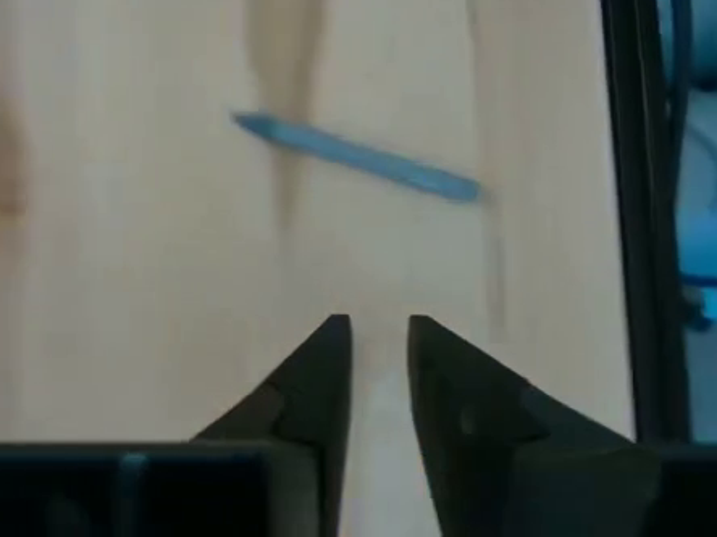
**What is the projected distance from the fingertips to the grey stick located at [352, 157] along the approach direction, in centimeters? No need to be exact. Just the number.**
9

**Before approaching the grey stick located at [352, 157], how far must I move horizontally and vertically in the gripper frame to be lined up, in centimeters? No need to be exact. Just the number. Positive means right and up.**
-1, 2

